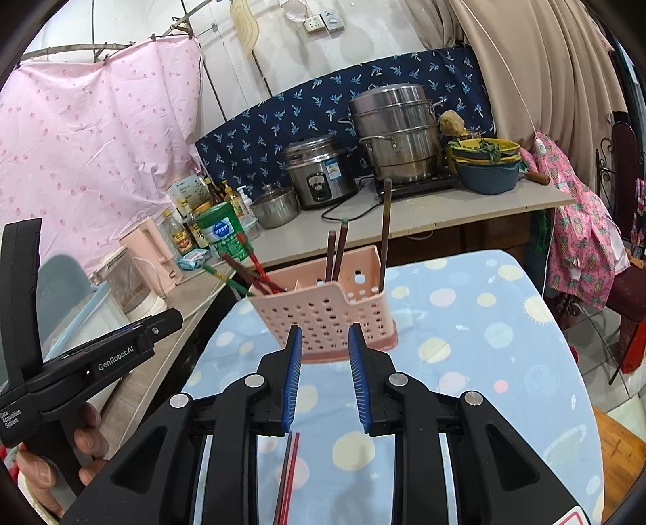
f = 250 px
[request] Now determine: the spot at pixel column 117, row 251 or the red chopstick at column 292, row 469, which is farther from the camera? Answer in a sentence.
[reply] For the spot at pixel column 117, row 251 versus the red chopstick at column 292, row 469, the deeper object is the spot at pixel column 117, row 251.
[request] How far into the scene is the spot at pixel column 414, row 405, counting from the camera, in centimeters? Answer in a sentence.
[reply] Relative to the camera, the spot at pixel column 414, row 405 sits at a depth of 6.3 cm.
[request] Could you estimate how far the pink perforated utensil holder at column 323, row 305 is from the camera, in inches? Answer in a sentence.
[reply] From the lens, the pink perforated utensil holder at column 323, row 305 is about 12.5 in away.
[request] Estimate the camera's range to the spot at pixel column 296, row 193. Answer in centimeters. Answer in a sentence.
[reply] From the lens, the spot at pixel column 296, row 193 is about 94.4 cm away.
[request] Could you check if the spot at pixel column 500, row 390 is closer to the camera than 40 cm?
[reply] Yes.
